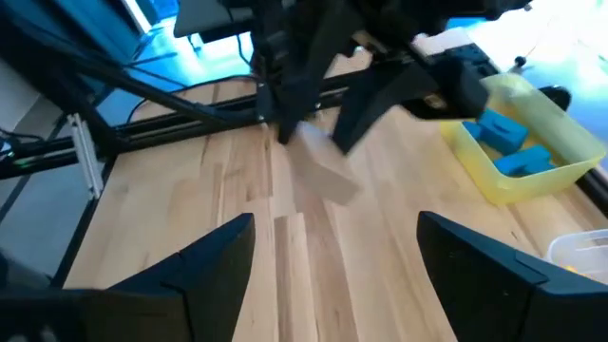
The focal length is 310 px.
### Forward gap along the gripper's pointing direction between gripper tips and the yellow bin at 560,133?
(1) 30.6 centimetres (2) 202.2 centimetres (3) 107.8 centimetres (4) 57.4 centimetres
1

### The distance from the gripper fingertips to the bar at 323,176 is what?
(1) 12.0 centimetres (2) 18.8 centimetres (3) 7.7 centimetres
3

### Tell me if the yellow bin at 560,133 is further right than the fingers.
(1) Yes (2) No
1

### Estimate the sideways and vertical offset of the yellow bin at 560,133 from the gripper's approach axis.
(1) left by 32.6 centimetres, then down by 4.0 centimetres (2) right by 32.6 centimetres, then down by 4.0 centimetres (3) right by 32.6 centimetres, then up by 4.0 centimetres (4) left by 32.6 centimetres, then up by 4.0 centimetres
2

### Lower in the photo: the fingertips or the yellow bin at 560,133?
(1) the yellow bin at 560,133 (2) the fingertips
2

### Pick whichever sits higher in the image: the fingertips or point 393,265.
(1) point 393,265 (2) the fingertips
2

